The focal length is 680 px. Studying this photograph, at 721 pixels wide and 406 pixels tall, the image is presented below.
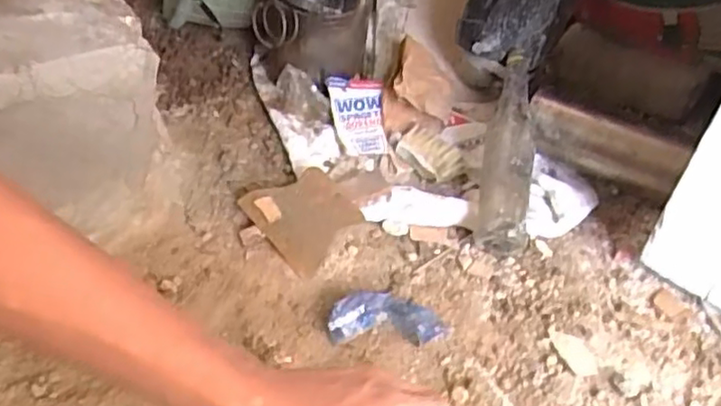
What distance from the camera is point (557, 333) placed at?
710 millimetres

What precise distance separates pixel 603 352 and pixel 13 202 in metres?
0.58

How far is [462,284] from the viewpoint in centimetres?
75.4

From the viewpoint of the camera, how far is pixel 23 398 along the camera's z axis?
64.8cm

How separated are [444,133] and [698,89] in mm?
351

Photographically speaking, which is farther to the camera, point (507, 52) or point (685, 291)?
point (507, 52)

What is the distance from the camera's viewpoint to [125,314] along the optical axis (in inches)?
14.20

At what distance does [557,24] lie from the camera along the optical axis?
0.88 metres

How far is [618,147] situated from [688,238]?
15.2cm

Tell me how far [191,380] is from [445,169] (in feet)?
1.76

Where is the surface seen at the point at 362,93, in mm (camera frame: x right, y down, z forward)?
(3, -152, 937)

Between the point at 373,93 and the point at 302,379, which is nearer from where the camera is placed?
the point at 302,379

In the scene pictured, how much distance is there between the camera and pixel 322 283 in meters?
0.74

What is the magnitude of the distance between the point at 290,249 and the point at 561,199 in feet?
1.10

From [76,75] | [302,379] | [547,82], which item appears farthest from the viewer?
[547,82]

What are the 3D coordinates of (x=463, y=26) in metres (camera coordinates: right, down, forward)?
(0.135, -0.233, 0.895)

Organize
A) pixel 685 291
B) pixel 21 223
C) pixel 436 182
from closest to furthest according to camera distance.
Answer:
pixel 21 223, pixel 685 291, pixel 436 182

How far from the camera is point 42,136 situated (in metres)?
0.61

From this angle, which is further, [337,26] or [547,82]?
[547,82]

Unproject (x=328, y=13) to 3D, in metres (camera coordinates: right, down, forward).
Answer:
(-0.041, -0.245, 0.876)

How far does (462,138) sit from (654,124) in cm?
30.5

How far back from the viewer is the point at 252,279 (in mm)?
726

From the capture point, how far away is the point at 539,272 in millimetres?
772
